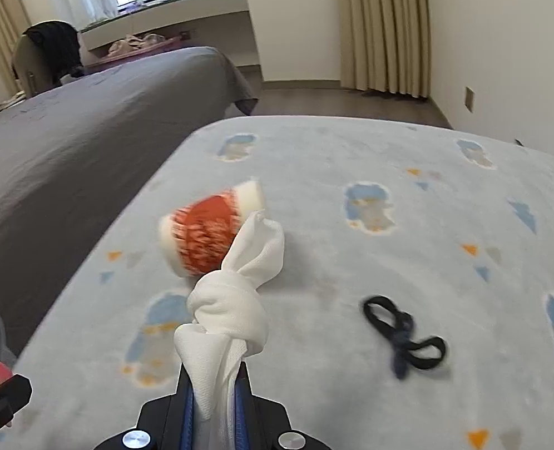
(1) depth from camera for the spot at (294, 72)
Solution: Judging by eye, the spot at (294, 72) is 2109 millimeters from the camera.
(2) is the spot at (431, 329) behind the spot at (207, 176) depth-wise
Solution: No
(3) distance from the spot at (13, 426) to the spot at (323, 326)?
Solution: Measured point to point, the spot at (13, 426) and the spot at (323, 326) are 249 millimeters apart.
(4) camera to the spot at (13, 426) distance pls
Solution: In camera coordinates, the spot at (13, 426) has a depth of 165 millimeters.
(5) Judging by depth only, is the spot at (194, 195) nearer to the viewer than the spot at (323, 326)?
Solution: No
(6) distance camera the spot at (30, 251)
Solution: The camera is separated from the spot at (30, 251) by 496 millimeters.
